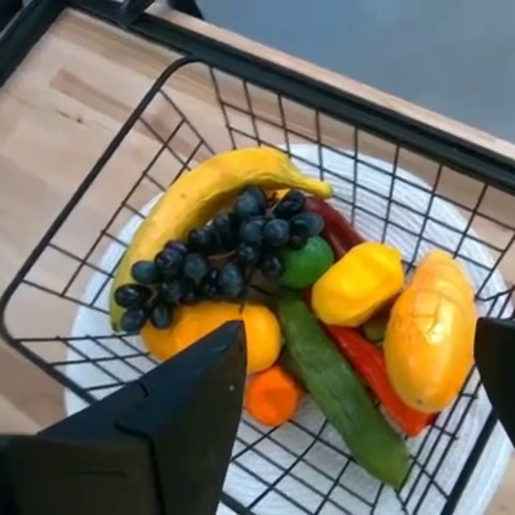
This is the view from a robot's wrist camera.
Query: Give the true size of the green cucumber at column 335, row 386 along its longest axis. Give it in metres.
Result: 0.152 metres
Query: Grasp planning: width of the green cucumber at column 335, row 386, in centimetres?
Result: 3.4 centimetres
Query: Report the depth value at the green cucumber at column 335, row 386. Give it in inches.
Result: 12.8 inches
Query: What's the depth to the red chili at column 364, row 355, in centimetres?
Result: 33.3 centimetres
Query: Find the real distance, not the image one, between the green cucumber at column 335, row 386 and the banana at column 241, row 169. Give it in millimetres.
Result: 170 millimetres
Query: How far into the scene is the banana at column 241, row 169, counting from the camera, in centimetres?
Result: 33.8 centimetres
